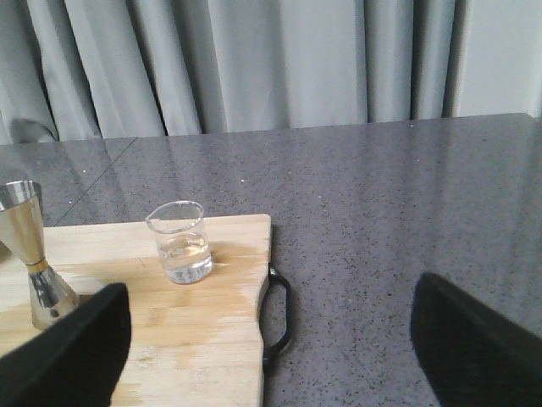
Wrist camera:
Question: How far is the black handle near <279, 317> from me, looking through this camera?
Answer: ~348 mm

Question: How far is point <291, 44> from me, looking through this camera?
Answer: ~688 mm

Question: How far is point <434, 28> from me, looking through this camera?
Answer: ~650 mm

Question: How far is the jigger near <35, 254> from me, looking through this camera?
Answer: ~321 mm

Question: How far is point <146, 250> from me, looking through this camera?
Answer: ~425 mm

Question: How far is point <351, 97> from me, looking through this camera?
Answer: ~702 mm

